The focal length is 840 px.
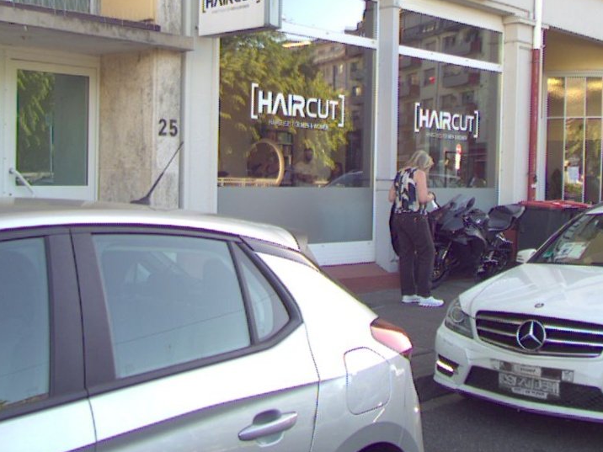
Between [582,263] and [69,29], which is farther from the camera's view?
[69,29]

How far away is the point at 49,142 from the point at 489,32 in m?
6.69

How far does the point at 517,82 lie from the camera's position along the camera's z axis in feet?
40.8

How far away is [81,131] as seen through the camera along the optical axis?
8363mm

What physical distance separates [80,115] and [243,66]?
7.32 metres

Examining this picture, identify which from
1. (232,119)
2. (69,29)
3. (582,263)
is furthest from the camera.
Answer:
(232,119)

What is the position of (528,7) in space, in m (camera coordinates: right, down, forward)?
(3.24, -3.07, 12.45)

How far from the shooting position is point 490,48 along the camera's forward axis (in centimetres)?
1227

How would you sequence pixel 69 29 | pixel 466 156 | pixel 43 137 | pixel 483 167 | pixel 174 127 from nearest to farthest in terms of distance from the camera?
pixel 69 29
pixel 174 127
pixel 43 137
pixel 483 167
pixel 466 156

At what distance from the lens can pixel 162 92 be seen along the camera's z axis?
298 inches

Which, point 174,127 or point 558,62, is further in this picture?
point 558,62

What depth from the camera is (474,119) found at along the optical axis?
470 inches

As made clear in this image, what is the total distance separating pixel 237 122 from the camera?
50.3 feet

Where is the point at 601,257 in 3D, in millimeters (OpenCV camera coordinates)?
(2442, 231, 7289)

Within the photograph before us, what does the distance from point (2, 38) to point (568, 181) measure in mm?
11737

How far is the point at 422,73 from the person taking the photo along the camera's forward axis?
15.3 metres

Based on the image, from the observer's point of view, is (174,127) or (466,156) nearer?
(174,127)

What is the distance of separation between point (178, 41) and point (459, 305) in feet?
11.2

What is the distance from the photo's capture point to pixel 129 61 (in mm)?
7777

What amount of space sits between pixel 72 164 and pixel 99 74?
908mm

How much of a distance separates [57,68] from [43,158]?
1.53 metres

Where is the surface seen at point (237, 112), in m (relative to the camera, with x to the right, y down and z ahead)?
(-1.21, -2.04, 15.37)

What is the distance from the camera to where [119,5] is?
307 inches
